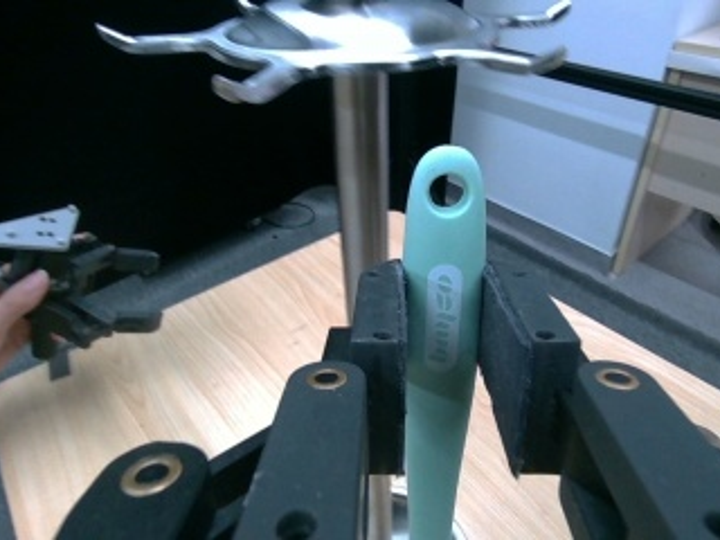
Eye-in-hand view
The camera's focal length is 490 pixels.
Camera-to-spot at (230,199) range (m)? Leave out the unit.
Answer:
1.87
How far is the spot at (354,408) from me, looking through this camera (m)? Leave out the unit.
Answer:
0.06
Estimate how far from the lens the spot at (716,192) is. In m, please. Leave out the unit.
Answer:
1.24
Who's closer to the camera, the spot at (403,109) or the spot at (127,358)?
Answer:
spot at (127,358)
Could you figure out which of the spot at (271,210) and the spot at (156,199) is farther away?
Answer:
spot at (271,210)
Not the pixel distance, the real one: how far is the spot at (716,192) from the spot at (127,358) (m)? Leave out the unit.
Answer:
1.43
